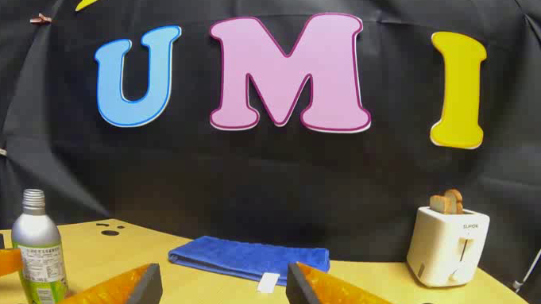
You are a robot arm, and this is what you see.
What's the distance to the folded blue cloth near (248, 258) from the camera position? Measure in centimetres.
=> 52.8 centimetres
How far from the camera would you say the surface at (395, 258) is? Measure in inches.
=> 21.1 inches
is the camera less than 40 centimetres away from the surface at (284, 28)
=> nope
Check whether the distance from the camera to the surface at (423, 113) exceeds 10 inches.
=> yep
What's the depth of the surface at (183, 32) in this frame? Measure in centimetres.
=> 64.2 centimetres
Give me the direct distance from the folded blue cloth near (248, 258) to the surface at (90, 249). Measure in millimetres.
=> 395 millimetres
